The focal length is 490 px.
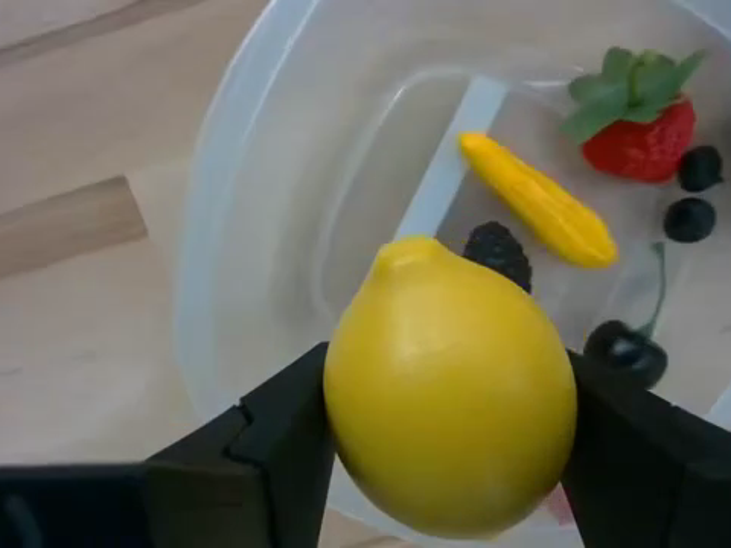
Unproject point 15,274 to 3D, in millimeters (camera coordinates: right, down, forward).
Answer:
(-132, 0, 192)

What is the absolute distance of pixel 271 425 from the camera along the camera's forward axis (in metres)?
0.069

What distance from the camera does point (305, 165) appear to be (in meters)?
0.179

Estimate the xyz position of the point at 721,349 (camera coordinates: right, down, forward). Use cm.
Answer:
(14.9, 3.2, 19.6)

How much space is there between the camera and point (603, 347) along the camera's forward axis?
169 millimetres

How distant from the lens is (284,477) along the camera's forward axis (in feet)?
0.230

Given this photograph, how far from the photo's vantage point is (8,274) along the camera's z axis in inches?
7.58

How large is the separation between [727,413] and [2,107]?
1.010ft

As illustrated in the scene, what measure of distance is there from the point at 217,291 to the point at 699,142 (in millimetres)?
191

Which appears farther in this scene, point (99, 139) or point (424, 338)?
point (99, 139)

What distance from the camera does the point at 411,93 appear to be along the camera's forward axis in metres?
0.179

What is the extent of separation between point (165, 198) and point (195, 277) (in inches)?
1.23

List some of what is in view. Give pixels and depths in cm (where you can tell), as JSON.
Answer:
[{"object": "strawberry", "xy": [640, 128], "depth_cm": 14.6}, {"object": "yellow lemon", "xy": [450, 402], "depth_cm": 7.7}, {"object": "round clear tupperware", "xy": [253, 229]}]

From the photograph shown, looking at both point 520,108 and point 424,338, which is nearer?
point 424,338

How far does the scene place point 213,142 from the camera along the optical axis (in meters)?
0.183

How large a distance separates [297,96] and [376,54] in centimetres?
3.2

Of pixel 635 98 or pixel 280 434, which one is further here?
pixel 635 98

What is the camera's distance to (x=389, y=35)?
0.577 feet
